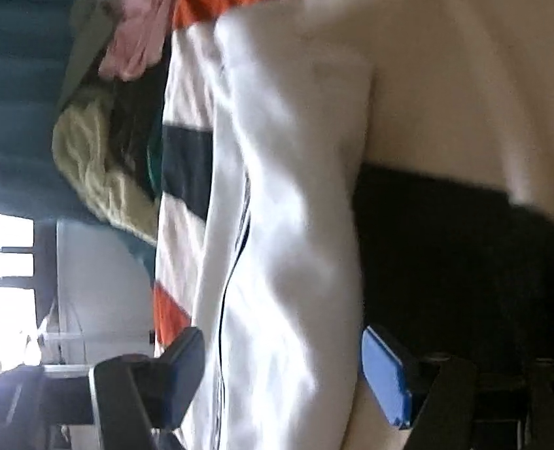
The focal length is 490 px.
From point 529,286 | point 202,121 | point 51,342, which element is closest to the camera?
point 529,286

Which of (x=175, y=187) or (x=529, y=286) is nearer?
(x=529, y=286)

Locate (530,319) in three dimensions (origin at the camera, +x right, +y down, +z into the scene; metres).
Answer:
(0.083, 0.031, 0.143)

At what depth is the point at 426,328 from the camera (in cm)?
19.2

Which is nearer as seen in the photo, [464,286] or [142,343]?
[464,286]

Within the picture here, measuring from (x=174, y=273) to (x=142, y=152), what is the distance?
0.76 meters

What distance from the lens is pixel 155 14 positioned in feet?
3.68

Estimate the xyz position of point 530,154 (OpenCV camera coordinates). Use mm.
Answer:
(85, -24, 147)

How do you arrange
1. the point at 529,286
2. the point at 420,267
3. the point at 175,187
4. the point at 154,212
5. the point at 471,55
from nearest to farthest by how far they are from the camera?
the point at 529,286 → the point at 471,55 → the point at 420,267 → the point at 175,187 → the point at 154,212

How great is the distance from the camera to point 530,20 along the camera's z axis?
0.486ft

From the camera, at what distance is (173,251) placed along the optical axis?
0.59m

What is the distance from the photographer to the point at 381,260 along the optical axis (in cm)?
22.7

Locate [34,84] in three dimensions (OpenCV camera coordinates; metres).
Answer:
(-0.844, -0.487, 1.505)

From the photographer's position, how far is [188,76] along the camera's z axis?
0.53m

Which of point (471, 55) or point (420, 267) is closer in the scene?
point (471, 55)

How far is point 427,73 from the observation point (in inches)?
7.75

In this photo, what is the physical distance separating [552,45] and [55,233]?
6.003 ft

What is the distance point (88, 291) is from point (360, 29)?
1.70 m

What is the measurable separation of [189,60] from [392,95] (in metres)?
0.37

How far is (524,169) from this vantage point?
0.15 meters

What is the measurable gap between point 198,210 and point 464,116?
37.2cm

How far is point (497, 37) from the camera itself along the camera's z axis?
15.9cm

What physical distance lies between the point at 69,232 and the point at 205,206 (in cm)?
137.7
